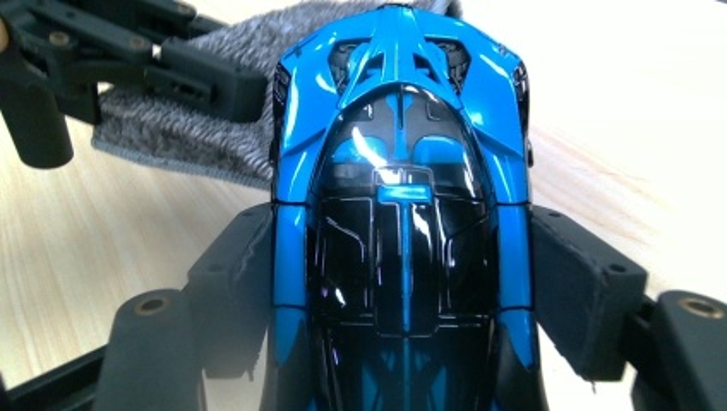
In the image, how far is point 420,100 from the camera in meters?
0.083

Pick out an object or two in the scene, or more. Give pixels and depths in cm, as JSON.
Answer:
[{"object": "toy car", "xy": [400, 197], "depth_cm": 7.8}, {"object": "cloth", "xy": [172, 129], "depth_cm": 15.2}]

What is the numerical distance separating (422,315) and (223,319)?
3.9cm

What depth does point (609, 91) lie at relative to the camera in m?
0.253

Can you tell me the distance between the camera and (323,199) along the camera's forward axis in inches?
3.18

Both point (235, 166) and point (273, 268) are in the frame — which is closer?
point (273, 268)

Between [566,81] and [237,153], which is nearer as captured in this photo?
[237,153]

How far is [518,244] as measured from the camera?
8.1 cm

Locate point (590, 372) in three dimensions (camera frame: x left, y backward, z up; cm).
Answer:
(-4.2, -6.9, -3.1)

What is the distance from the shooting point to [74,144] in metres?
0.307

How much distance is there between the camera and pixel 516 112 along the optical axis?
83 millimetres

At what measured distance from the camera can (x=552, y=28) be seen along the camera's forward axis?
29.5cm

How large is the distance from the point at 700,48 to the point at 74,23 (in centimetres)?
36.6

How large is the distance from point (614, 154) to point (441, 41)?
19.2 cm

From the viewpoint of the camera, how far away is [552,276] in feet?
0.252

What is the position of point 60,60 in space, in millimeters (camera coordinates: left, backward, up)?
(102, -126, 49)

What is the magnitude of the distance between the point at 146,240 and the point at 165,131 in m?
0.124

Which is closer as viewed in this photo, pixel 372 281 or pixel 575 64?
pixel 372 281
